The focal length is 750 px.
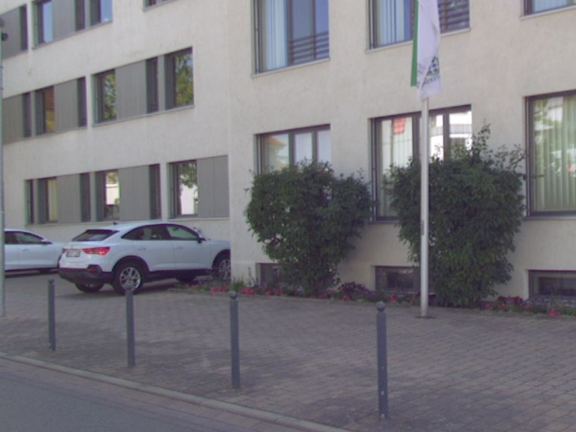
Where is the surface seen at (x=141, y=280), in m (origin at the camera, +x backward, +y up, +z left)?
(-16.86, -1.38, 3.14)

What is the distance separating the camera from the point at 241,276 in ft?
56.4

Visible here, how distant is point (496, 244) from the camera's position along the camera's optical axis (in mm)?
11261

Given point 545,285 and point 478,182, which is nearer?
point 478,182

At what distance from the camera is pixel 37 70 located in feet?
96.6

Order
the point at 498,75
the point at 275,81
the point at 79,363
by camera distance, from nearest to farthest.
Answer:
the point at 79,363 < the point at 498,75 < the point at 275,81

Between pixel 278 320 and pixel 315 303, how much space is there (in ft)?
5.85

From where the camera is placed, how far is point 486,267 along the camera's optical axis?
37.1 feet

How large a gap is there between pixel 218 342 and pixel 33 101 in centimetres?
2239

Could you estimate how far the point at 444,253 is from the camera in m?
11.3

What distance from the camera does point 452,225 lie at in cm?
1100

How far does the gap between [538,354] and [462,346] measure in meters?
0.98

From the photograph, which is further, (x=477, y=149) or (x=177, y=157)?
(x=177, y=157)

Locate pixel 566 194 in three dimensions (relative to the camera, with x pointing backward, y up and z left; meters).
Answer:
(-12.23, 0.37, -4.72)

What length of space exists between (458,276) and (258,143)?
22.6 feet

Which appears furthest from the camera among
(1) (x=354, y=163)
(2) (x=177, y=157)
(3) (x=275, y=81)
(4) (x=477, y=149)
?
(2) (x=177, y=157)

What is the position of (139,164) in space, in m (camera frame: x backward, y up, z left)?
(-24.77, 1.59, 4.67)

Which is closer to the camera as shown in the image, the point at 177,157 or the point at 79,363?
the point at 79,363

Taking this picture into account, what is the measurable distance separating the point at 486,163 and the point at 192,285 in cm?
969

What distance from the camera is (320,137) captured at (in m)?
15.9

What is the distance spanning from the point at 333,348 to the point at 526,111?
18.5 feet

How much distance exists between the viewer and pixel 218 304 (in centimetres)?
1431

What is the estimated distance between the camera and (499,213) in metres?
11.0
